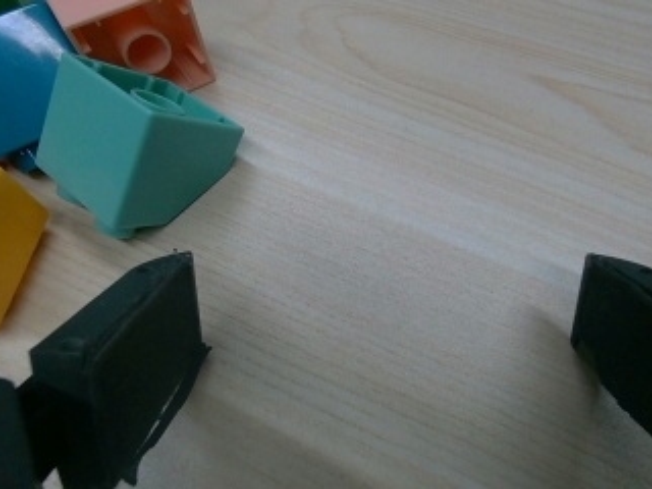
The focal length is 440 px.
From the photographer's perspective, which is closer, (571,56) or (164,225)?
(164,225)

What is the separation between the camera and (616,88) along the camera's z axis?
0.444 feet

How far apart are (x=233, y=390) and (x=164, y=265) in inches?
1.33

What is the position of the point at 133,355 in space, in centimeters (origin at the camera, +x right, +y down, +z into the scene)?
(-2.8, 1.6, 6.6)

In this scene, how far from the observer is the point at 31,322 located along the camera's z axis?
0.107 m

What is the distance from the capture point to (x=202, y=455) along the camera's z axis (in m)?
0.091

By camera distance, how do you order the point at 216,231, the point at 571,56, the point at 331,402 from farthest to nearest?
the point at 571,56, the point at 216,231, the point at 331,402

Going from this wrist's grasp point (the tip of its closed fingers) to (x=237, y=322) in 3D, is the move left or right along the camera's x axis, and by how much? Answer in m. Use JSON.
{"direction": "left", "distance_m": 0.035}

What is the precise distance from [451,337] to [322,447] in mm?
37

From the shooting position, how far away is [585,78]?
0.452 ft

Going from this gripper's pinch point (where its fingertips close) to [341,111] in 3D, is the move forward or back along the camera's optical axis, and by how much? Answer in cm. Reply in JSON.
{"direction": "forward", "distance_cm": 2.3}

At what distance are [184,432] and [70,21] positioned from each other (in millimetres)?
100

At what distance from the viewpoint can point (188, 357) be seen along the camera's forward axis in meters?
0.091

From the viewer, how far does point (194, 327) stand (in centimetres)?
8.9

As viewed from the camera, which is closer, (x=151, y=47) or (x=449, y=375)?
(x=449, y=375)

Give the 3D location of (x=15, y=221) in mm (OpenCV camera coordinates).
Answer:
(-71, -5, 104)

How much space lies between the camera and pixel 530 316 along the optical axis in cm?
10.2

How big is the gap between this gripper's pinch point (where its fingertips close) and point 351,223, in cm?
1.5

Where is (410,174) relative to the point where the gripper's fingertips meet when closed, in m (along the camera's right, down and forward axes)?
(0.009, -0.026, 0.011)

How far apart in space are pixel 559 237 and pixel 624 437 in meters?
0.048

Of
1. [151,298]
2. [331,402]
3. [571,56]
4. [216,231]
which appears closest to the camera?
[151,298]

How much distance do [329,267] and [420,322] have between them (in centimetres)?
2.6

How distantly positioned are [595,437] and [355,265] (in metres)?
0.063

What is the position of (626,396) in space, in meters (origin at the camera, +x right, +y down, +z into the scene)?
(0.052, 0.026, 0.073)

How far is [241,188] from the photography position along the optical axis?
4.82 inches

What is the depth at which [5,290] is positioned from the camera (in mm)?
103

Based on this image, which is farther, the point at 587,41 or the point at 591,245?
the point at 587,41
